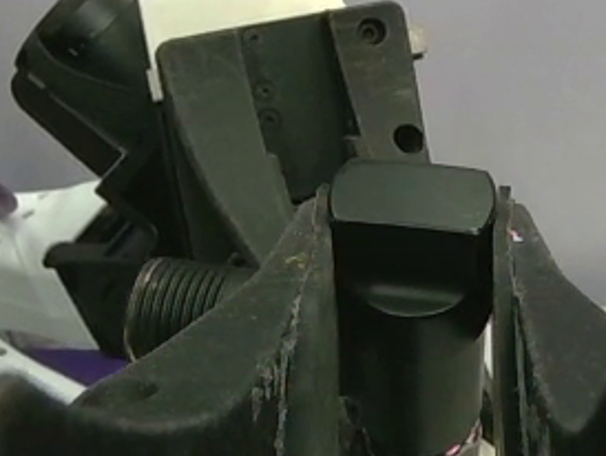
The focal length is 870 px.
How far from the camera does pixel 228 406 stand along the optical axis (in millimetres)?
74

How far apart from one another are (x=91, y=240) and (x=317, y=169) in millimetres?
175

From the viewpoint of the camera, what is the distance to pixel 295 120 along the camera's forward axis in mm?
242

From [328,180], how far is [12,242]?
210 mm

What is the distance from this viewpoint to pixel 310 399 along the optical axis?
0.099m

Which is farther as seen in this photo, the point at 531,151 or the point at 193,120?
the point at 531,151

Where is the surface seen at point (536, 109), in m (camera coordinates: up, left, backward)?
(0.094, -0.186, -0.674)

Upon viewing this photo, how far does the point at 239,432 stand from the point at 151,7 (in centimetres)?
19.9

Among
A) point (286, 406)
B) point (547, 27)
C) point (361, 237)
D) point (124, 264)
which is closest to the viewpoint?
point (286, 406)

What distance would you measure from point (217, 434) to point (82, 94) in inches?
10.50

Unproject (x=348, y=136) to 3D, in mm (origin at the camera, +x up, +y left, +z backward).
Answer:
(24, -12, -232)

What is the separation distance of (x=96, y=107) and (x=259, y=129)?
0.368 ft

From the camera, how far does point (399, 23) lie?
9.21 inches

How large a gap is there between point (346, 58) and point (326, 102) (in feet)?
0.055

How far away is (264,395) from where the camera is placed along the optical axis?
0.080 metres

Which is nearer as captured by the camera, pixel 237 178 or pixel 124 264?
pixel 237 178

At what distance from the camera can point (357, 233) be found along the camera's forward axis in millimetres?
127

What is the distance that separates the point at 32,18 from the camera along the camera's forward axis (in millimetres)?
645

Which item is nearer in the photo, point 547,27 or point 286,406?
point 286,406

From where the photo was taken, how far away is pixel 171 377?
0.085 m

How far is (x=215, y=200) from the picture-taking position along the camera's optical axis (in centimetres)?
21.6

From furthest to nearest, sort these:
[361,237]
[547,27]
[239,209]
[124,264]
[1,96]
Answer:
[1,96] > [547,27] > [124,264] > [239,209] > [361,237]

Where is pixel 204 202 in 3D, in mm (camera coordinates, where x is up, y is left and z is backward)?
(7, 23, -222)
